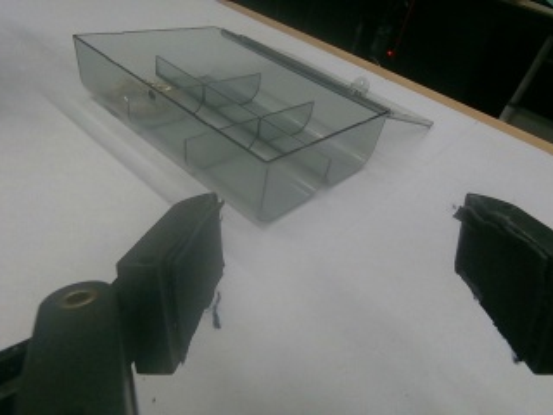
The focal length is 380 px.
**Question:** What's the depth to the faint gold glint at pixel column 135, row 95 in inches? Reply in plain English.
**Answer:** Close to 9.3 inches.

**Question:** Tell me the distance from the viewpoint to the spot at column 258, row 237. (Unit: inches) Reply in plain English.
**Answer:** Roughly 8.0 inches from the viewpoint.

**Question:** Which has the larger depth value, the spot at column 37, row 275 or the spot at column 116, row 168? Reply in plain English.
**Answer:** The spot at column 116, row 168 is further.

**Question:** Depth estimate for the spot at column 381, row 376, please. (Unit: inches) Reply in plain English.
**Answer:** I'd say 5.9 inches.

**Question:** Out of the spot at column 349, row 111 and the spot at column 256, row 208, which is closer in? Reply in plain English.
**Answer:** The spot at column 256, row 208, by the look of it.

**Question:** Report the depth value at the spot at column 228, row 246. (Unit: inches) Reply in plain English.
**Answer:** 7.7 inches.

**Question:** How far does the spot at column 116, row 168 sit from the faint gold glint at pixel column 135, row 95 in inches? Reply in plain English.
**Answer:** 1.8 inches or so.

